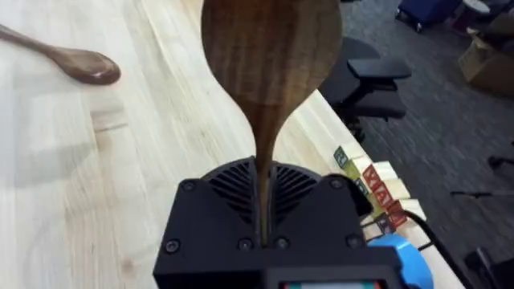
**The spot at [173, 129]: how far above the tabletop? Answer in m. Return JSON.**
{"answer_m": 0.000}

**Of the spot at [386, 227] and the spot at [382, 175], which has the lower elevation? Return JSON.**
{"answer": "spot at [386, 227]"}

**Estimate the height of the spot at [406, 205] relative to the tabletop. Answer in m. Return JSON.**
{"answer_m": 0.060}

